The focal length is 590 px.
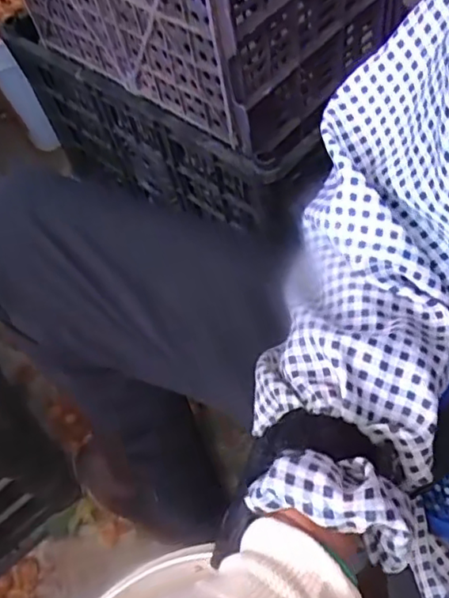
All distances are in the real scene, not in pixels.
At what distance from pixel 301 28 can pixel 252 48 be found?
0.083m

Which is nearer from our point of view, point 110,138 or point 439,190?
point 439,190

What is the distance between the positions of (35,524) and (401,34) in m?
0.658

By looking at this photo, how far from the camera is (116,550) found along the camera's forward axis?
72.3 cm

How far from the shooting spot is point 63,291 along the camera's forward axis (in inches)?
17.14

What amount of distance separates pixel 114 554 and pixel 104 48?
59.1 centimetres

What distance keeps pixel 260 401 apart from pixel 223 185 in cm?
44.5

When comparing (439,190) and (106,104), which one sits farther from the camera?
(106,104)

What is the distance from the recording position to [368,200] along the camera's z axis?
11.70 inches

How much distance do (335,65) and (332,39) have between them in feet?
0.142

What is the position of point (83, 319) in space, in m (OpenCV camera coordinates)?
(-0.102, 0.014, 0.448)

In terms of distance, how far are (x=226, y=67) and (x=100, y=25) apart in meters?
0.200

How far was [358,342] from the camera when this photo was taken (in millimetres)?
270

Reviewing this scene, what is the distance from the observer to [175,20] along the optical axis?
0.554m

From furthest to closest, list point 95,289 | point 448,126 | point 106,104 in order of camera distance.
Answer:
point 106,104
point 95,289
point 448,126

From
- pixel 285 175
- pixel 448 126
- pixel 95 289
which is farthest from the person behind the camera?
pixel 285 175

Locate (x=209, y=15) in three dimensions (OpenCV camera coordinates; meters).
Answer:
(-0.012, -0.249, 0.507)

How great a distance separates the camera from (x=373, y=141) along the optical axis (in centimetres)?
32.8

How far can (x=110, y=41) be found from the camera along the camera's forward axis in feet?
2.200

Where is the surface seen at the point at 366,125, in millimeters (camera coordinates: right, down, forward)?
(83, -101, 332)

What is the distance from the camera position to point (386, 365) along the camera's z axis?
0.874ft

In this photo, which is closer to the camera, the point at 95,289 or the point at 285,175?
the point at 95,289

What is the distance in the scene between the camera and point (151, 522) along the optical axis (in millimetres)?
654
